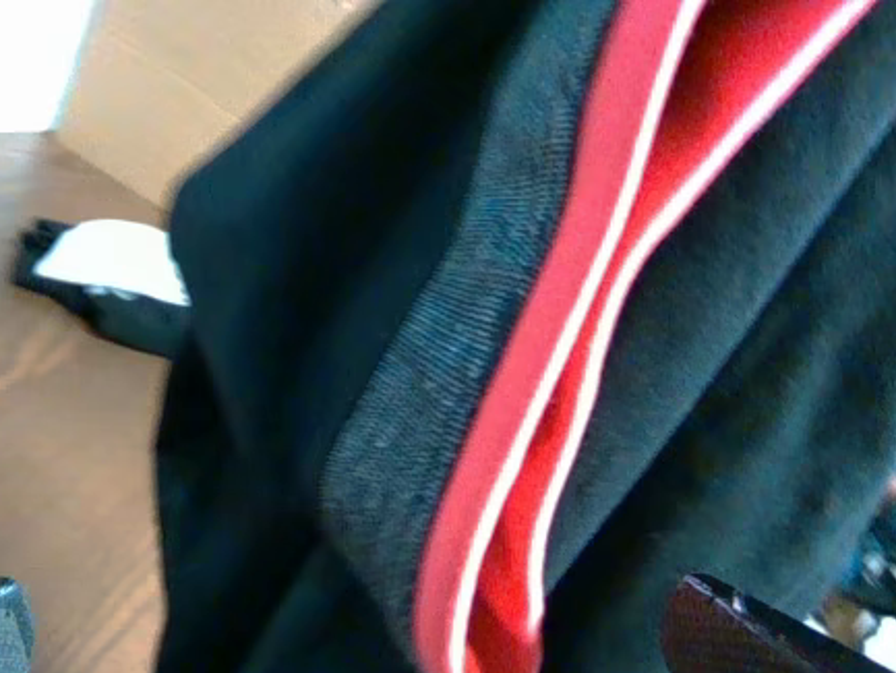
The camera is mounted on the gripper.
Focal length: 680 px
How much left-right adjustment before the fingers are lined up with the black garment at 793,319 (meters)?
right: 0.087
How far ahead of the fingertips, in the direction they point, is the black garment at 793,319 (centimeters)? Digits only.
5.1
